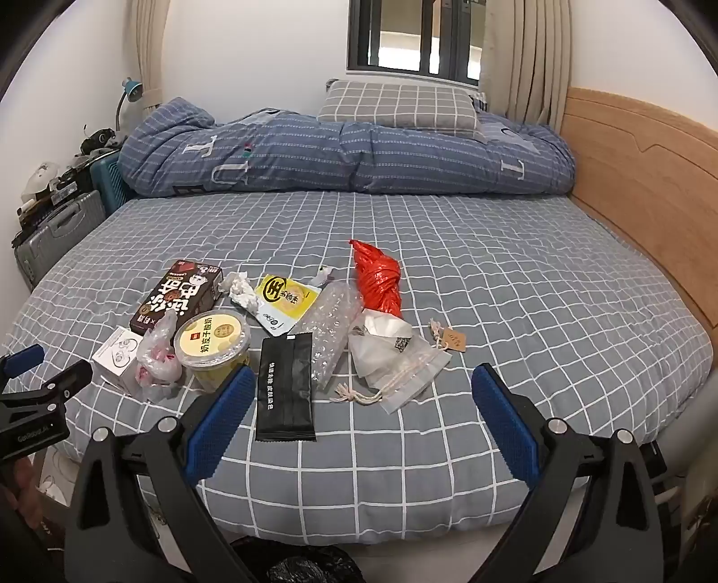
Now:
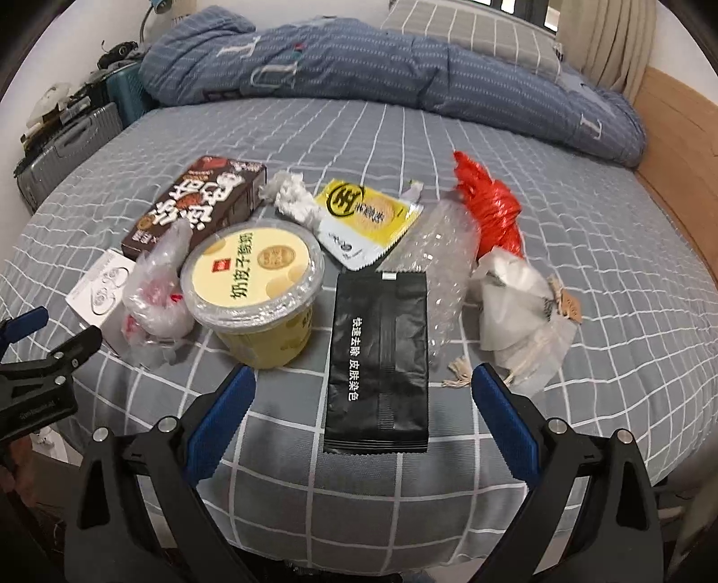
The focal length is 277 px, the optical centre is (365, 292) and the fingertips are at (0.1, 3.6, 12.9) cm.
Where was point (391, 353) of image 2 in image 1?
[289, 381]
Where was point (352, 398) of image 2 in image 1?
[270, 408]
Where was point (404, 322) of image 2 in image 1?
[297, 362]
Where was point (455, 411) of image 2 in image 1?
[336, 416]
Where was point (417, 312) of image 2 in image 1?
[305, 356]
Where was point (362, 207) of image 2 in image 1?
[284, 293]
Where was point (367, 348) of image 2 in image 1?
[277, 379]
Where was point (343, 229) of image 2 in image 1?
[273, 310]
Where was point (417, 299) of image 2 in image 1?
[306, 348]
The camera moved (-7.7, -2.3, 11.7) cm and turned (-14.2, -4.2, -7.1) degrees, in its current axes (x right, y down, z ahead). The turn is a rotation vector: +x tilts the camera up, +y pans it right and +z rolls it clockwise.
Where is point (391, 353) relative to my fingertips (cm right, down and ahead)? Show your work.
Same point in image 1: (289, 381)
Lens distortion: too large to triangulate
Estimated depth ~ 15.8 cm
Right of the camera = (x - centre x) * depth / focal length = (391 - 365) * 15.8 / 277 = 1.5 cm
Down from the camera = (y - centre y) * depth / focal length = (353 - 292) * 15.8 / 277 = 3.5 cm
From the fingertips = (right, down, depth) - fingertips = (1.5, 3.5, 15.8) - (0.1, 3.6, 12.9) = (1.4, -0.1, 2.9) cm
Between the fingers? no
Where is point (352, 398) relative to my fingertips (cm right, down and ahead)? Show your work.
Same point in image 1: (270, 408)
Lens distortion: too large to triangulate
Estimated depth ~ 15.1 cm
Right of the camera ~ -0.8 cm
Down from the camera ~ 6.1 cm
From the fingertips = (right, down, depth) - fingertips = (-0.8, 6.1, 15.1) - (0.1, 3.6, 12.9) = (-0.9, 2.5, 2.2) cm
Between the fingers? no
